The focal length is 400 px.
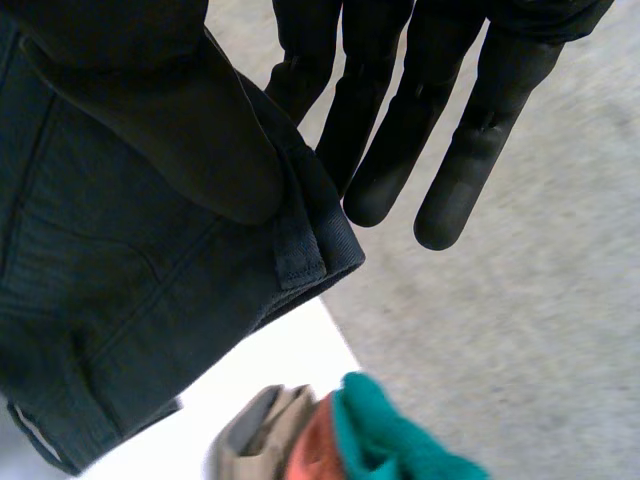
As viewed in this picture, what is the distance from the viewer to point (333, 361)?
0.692 m

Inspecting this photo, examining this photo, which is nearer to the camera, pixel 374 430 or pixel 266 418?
pixel 374 430

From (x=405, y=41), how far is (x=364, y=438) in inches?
23.87

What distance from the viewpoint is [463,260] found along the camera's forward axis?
67.4cm

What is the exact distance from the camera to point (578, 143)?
1.938 feet

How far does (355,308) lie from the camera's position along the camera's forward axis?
2.478 ft

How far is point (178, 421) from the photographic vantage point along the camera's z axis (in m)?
0.380

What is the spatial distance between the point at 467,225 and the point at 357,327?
279 millimetres

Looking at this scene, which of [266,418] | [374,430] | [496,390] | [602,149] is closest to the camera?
[374,430]

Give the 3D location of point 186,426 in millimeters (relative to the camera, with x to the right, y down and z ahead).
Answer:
(-127, 186, 383)

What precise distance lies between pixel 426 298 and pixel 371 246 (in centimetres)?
13.5

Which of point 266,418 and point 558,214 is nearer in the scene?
point 266,418

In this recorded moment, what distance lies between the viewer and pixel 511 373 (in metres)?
0.676

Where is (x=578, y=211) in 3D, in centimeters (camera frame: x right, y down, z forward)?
(40.6, -3.9, 60.5)

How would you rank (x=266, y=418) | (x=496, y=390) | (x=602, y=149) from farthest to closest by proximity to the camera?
(x=496, y=390) > (x=602, y=149) > (x=266, y=418)

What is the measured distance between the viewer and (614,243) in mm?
595

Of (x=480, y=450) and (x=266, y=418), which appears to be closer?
(x=266, y=418)

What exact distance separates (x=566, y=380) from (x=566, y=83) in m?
0.474

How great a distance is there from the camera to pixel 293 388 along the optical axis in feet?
1.817

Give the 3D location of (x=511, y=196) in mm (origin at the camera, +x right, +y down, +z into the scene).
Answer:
(315, -65, 633)

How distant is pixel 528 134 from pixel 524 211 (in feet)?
0.396

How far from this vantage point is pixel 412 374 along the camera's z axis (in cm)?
73.8

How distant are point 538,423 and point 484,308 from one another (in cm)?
22.0
